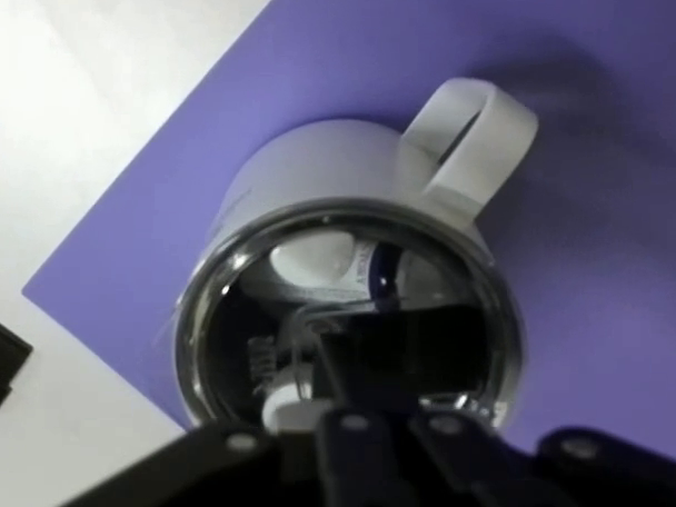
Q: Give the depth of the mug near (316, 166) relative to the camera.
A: 22.2 cm
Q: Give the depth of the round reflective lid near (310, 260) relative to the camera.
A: 20.5 cm
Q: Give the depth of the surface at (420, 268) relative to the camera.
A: 20.8 cm
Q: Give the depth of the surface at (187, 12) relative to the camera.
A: 26.6 cm
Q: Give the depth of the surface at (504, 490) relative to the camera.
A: 10.6 cm
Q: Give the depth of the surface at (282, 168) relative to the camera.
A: 23.1 cm
